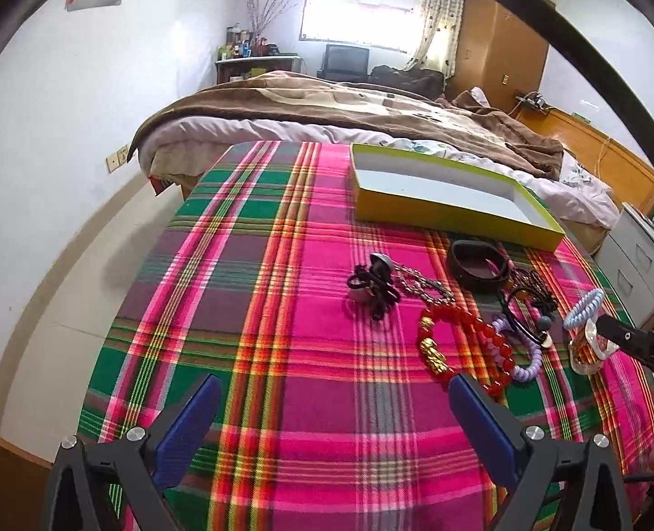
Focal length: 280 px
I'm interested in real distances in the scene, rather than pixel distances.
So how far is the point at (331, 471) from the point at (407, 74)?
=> 286.7 centimetres
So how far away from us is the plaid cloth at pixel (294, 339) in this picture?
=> 16.4 centimetres
